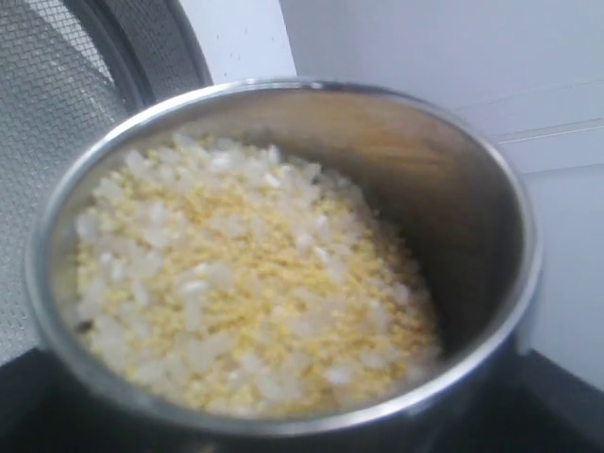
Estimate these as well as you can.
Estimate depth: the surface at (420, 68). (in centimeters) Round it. 67 cm
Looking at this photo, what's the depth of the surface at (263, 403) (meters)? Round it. 0.07 m
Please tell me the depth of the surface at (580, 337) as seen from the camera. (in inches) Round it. 28 in
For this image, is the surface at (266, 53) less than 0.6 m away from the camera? yes
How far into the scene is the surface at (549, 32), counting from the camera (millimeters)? 606 mm
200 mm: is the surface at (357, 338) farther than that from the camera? no
